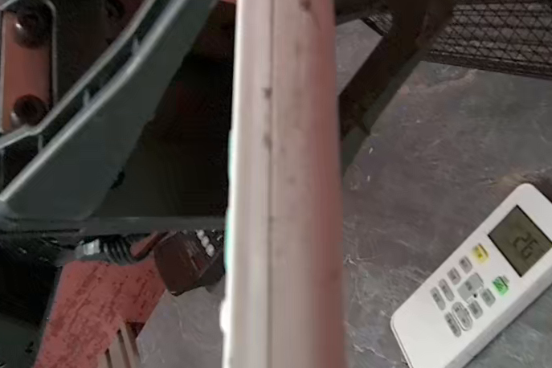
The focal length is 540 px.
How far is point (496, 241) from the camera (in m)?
0.343
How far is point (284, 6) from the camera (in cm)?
8.0
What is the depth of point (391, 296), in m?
0.408
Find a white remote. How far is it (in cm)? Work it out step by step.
Pixel: (523, 244)
Edge pixels: (449, 256), (512, 319)
Size in pixels = √((512 - 449)² + (319 - 256)²) = 89 px
Real size ≈ 5.3 cm
Depth = focal length × real size / size in pixels = 540 × 5.3 / 89 = 32.2 cm
